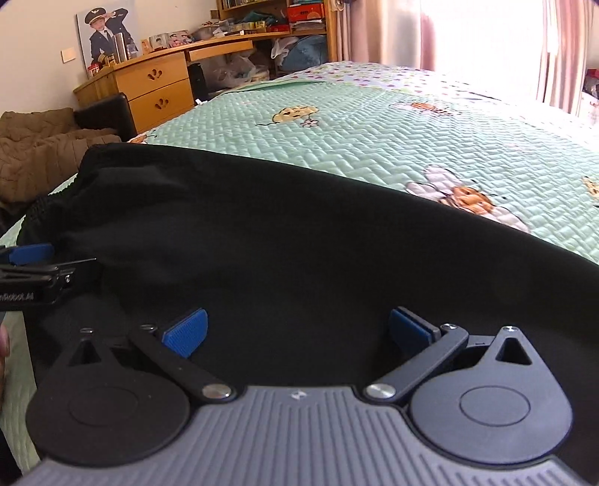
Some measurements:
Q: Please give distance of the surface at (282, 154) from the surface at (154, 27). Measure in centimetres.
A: Estimated: 188.8 centimetres.
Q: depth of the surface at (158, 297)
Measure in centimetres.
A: Maybe 16.3 centimetres.
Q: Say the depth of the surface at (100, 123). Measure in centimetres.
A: About 84.6 centimetres from the camera.
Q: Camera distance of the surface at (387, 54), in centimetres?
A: I'd say 168.9 centimetres.
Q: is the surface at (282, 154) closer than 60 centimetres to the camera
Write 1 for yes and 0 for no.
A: 1
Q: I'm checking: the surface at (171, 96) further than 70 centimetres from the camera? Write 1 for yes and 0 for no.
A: 1
